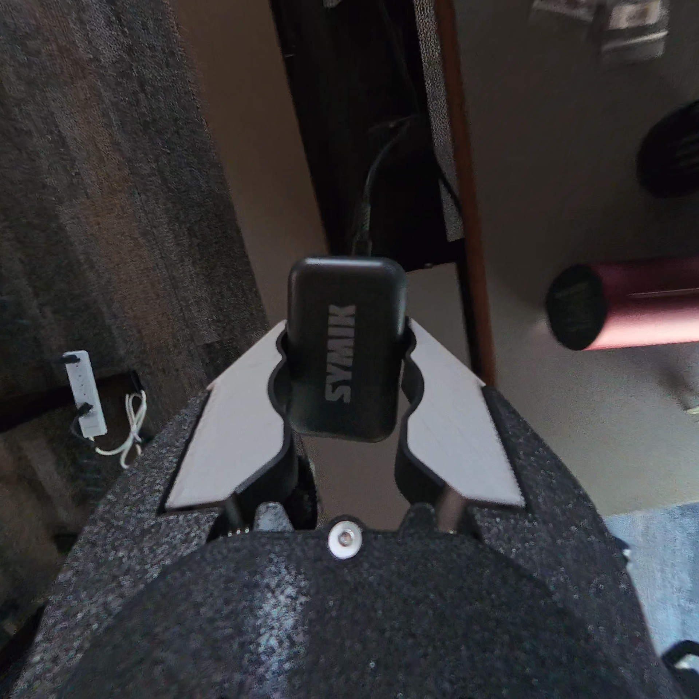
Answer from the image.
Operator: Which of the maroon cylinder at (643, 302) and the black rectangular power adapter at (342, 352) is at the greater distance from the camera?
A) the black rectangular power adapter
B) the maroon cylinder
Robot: B
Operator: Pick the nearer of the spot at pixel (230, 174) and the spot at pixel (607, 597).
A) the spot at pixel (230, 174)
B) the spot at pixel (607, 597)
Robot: B
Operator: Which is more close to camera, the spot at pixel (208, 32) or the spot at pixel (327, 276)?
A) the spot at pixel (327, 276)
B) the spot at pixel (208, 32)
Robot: A
